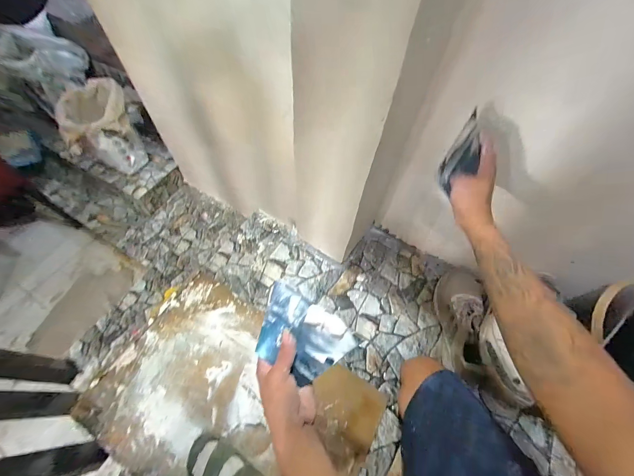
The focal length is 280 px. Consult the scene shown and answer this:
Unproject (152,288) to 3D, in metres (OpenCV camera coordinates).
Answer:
(-0.715, 0.220, 1.198)

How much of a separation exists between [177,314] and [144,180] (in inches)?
36.19

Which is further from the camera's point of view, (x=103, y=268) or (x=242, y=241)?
(x=103, y=268)

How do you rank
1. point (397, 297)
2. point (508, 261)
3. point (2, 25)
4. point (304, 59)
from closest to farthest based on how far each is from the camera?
point (508, 261) → point (304, 59) → point (397, 297) → point (2, 25)

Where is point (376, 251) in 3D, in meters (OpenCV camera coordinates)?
(0.183, 0.041, 0.848)

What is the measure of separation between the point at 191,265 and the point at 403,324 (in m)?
0.961

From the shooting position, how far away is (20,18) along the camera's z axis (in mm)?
1162

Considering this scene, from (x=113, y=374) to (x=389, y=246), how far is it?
0.805m

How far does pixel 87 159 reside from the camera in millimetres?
1250

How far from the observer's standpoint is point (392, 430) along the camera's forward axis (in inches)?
24.26

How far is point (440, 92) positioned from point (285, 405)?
56.7cm

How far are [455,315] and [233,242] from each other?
838 mm

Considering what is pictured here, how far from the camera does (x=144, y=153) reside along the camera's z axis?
53.19 inches

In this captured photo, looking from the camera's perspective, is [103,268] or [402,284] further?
[103,268]

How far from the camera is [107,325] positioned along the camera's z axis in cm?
114.7

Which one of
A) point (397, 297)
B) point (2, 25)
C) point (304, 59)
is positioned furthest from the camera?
point (2, 25)

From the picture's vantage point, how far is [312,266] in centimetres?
81.9

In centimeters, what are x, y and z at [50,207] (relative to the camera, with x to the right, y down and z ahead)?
(-134.3, -15.5, 139.2)

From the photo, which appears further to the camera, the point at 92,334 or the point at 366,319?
the point at 92,334

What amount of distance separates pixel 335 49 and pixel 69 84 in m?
1.541

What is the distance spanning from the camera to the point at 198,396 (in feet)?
2.098

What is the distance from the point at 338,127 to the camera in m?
0.473

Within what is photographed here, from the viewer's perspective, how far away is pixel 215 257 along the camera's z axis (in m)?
1.115
